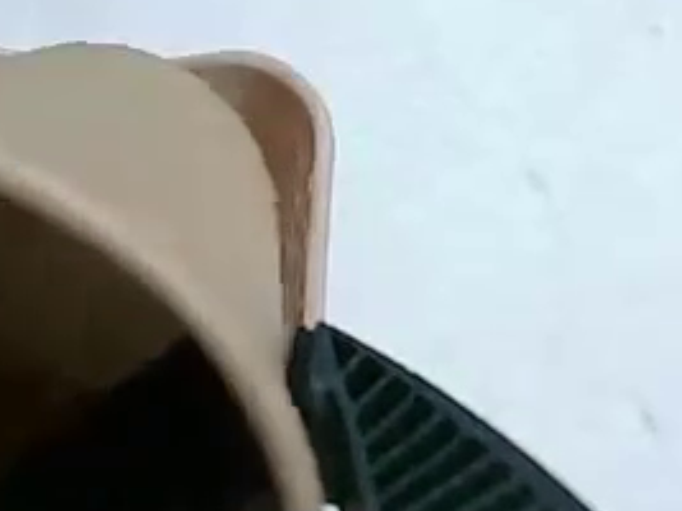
What distance separates the spot at pixel x=399, y=358 from the camera? A rough figure will do.

The spot at pixel x=399, y=358 sits about 33 cm away.

What distance separates the spot at pixel x=47, y=21 from the camera? A rough figure will do.

The spot at pixel x=47, y=21 sits about 38 cm away.

What distance separates the spot at pixel x=356, y=238 from the camera? A rough figure will do.

The spot at pixel x=356, y=238 sits about 35 cm away.

What distance separates the spot at pixel x=420, y=325 from the camera? A rough figure will do.

The spot at pixel x=420, y=325 sits about 33 cm away.

What distance separates the spot at pixel x=412, y=169 from the camera? A rough figure will do.

The spot at pixel x=412, y=169 sits about 36 cm away.

